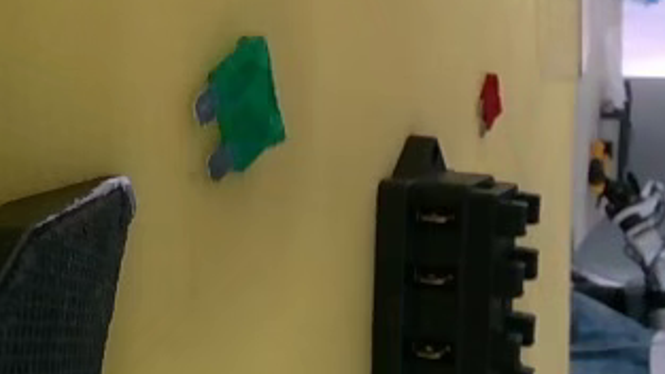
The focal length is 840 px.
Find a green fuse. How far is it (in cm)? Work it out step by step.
Location: (239, 96)
Endpoints: (227, 58), (248, 164)
Size in pixels = sqrt((248 - 227)^2 + (164 - 58)^2) = 108 px
Physical size: about 1.7 cm
Distance = focal length * physical size / size in pixels = 840 * 1.7 / 108 = 13.2 cm
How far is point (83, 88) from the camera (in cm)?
9.7
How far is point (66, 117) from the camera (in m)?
0.094
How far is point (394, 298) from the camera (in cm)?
20.1
